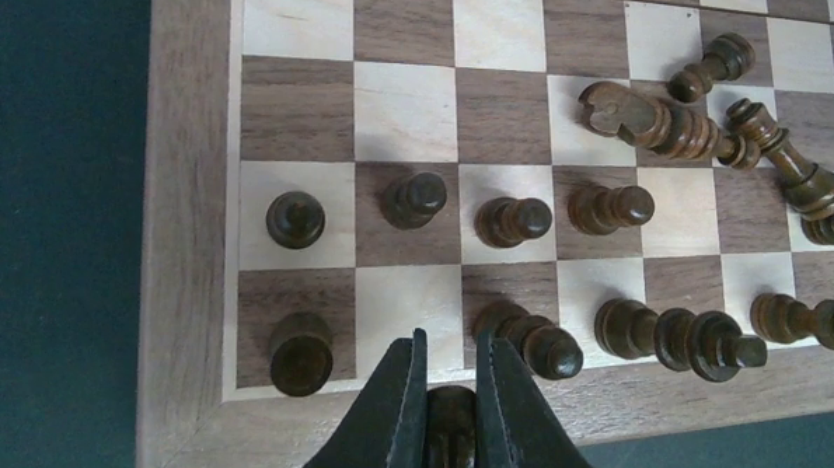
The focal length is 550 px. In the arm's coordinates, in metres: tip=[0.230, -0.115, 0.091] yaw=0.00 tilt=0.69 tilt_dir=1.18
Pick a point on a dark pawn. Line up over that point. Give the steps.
Dark pawn: pixel (300, 342)
Where the gripper would land: (454, 369)
Error right in the image ~ -0.026 m
Error up in the image ~ 0.002 m
Image right, in the arm's axes = (cos(yaw), sin(yaw)) = (cos(0.00), sin(0.00)) = (1.000, 0.000)
Image up, in the arm's axes = (-sin(yaw), cos(yaw)) = (0.000, 1.000)
Move = error right * image right + error up * image up = -0.026 * (1.000, 0.000) + 0.002 * (0.000, 1.000) = (-0.026, 0.002) m
Goal = tip + move = (0.230, -0.115) + (-0.026, 0.002) = (0.204, -0.113) m
Length of the move = sqrt((-0.026)**2 + 0.002**2) = 0.026 m
Lined up already (within 0.02 m)? 0.026 >= 0.02, so no
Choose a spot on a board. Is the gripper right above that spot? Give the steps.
Board: pixel (328, 77)
Where the gripper would land: (454, 369)
Error right in the image ~ -0.021 m
Error up in the image ~ 0.072 m
Image right, in the arm's axes = (cos(yaw), sin(yaw)) = (cos(0.00), sin(0.00)) = (1.000, 0.000)
Image up, in the arm's axes = (-sin(yaw), cos(yaw)) = (0.000, 1.000)
Move = error right * image right + error up * image up = -0.021 * (1.000, 0.000) + 0.072 * (0.000, 1.000) = (-0.021, 0.072) m
Goal = tip + move = (0.230, -0.115) + (-0.021, 0.072) = (0.209, -0.043) m
Length of the move = sqrt((-0.021)**2 + 0.072**2) = 0.075 m
Lined up (within 0.02 m)? 0.075 >= 0.02, so no
